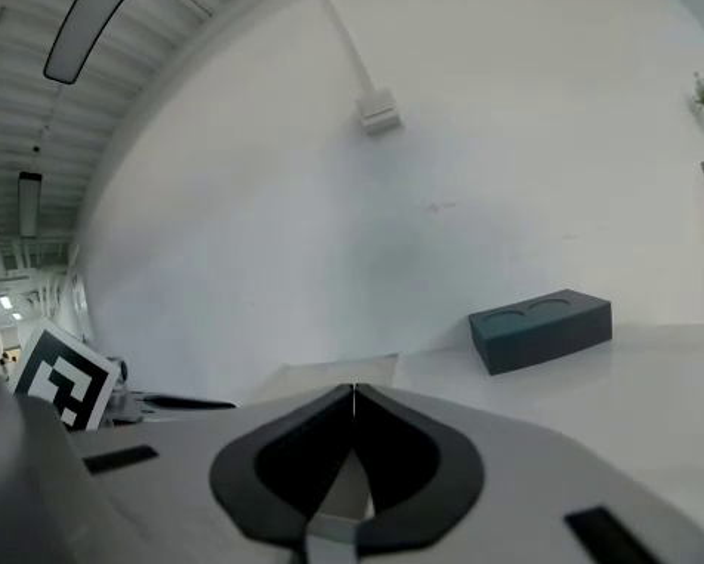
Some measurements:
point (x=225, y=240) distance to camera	65.7 centimetres.
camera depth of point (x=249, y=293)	64.5 centimetres.
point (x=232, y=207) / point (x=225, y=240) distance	10.7 centimetres.
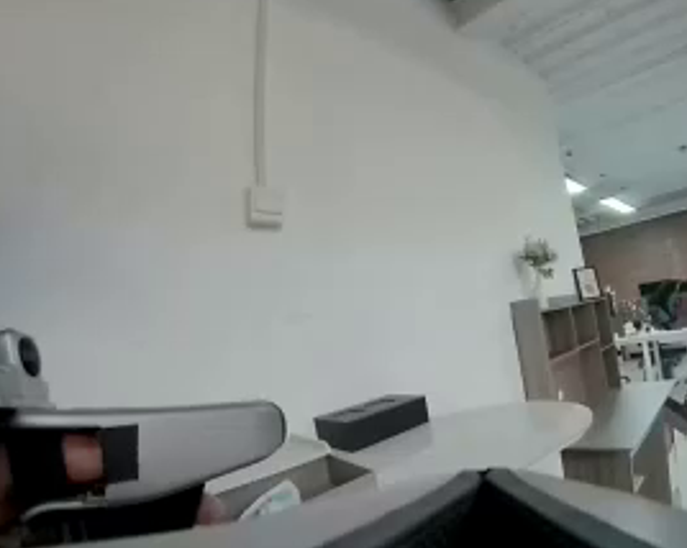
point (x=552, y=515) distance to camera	6.7 centimetres.
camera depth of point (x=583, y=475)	115.7 centimetres.
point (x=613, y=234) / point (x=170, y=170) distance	443.2 centimetres.
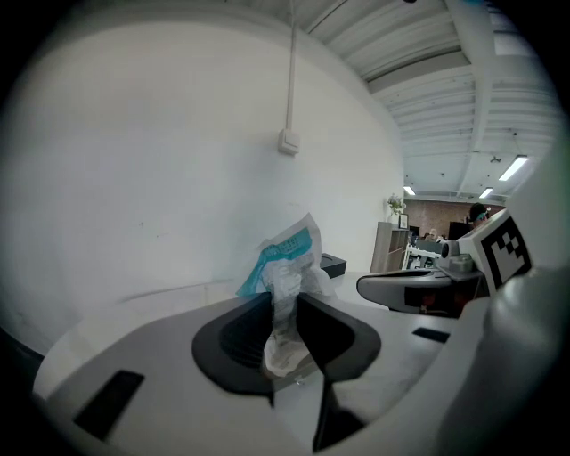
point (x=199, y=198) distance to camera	39.8 centimetres.
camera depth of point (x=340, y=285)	50.6 centimetres.
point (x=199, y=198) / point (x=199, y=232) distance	11.6 centimetres.
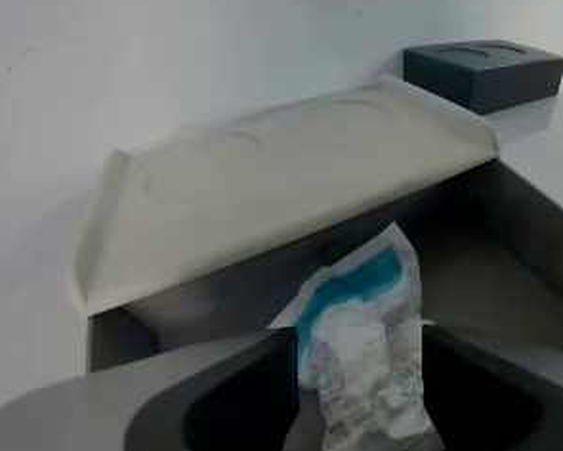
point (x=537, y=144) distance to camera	23.3 centimetres.
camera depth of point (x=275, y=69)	34.5 centimetres.
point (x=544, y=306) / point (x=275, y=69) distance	37.3 centimetres.
